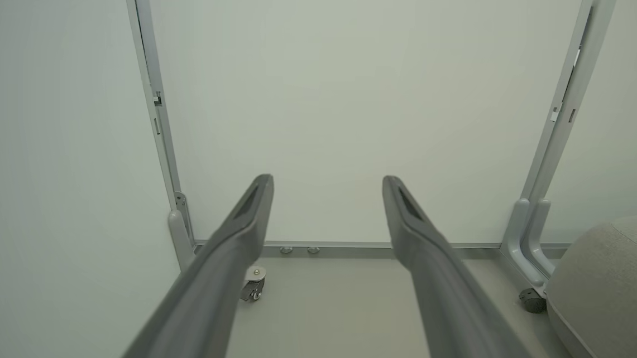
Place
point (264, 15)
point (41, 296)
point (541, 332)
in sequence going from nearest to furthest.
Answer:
1. point (41, 296)
2. point (264, 15)
3. point (541, 332)

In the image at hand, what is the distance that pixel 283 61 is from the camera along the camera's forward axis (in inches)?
22.76

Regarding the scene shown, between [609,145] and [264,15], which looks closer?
[264,15]

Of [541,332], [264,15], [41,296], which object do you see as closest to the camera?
[41,296]

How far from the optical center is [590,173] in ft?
2.321

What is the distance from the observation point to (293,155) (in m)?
0.672

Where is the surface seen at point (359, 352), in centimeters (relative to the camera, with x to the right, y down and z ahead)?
(8.7, 36.7, 58.3)

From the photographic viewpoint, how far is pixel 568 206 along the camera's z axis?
751 mm

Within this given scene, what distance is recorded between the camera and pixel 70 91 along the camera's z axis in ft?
1.101

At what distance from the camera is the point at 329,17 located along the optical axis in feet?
1.787

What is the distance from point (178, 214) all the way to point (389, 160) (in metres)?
0.510

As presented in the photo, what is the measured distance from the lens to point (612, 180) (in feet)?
2.355

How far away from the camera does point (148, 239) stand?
0.525 m

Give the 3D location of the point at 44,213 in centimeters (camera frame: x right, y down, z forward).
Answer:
(-32.7, 4.2, 31.4)

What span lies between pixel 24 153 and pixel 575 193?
113.5 cm

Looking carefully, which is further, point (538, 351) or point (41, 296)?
point (538, 351)

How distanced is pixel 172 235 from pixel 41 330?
30.0cm

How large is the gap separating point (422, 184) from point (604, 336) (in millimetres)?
434

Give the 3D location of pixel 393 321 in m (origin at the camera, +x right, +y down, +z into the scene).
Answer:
(0.176, 0.336, 0.648)

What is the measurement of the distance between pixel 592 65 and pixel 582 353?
2.023 feet

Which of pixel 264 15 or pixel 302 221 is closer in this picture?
pixel 264 15

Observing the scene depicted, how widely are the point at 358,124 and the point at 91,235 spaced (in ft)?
1.763

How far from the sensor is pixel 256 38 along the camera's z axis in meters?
0.557
